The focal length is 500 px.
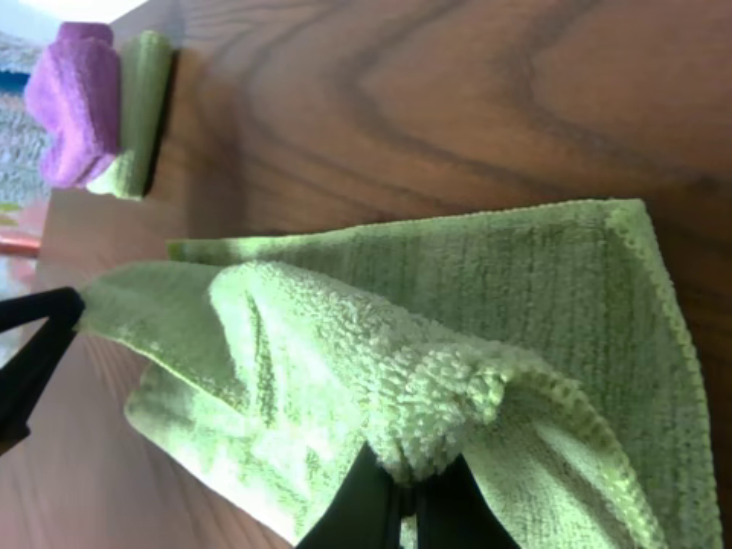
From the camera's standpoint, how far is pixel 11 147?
94.7 centimetres

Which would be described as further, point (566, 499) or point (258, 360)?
point (258, 360)

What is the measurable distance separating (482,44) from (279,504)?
0.19 m

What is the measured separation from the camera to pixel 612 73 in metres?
0.13

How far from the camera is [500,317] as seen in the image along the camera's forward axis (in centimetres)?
13.8

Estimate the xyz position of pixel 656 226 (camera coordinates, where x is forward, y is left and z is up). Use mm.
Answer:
(114, -70, 12)

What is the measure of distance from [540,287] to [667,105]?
0.06 meters

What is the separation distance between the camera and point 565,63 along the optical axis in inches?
5.45

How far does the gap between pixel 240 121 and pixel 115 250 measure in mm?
235

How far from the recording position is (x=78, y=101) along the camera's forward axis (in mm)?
375

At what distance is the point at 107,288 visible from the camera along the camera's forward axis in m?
0.27

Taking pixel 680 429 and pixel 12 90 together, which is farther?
pixel 12 90

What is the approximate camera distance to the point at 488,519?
5.9 centimetres

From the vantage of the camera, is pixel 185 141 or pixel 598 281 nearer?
pixel 598 281

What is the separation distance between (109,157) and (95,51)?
3.12 inches

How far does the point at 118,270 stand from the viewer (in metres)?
0.28

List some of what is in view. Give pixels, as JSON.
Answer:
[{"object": "cloth", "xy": [424, 334]}]

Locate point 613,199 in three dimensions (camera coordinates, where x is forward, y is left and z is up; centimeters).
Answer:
(12.3, -6.4, 2.0)
